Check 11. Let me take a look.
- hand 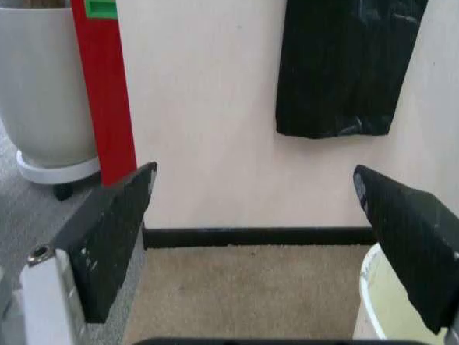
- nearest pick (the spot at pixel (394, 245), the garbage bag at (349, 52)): The spot at pixel (394, 245).
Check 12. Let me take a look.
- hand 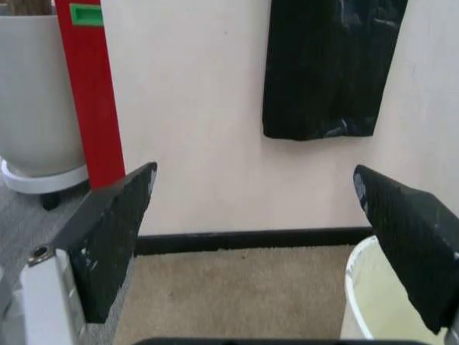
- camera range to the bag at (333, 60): 58.3 cm.
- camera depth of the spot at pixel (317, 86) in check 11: 59.2 cm.
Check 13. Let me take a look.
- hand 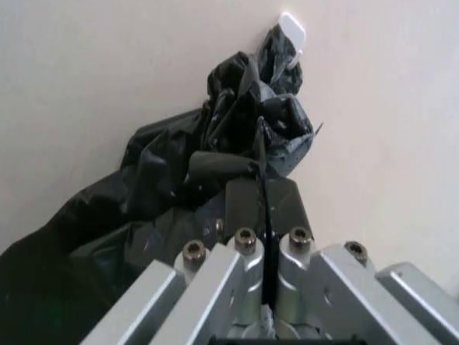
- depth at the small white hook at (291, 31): 35.6 cm.
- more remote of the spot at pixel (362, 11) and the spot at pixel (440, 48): The spot at pixel (440, 48).
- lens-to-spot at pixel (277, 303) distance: 9.9 cm.
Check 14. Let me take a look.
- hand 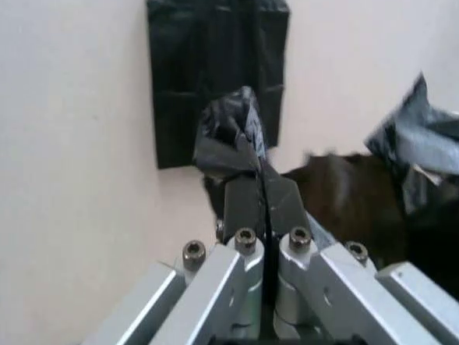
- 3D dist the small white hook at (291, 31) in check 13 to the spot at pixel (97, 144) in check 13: 28.3 cm.
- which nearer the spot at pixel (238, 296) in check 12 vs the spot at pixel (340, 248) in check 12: The spot at pixel (238, 296) in check 12.
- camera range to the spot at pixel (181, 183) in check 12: 73.0 cm.
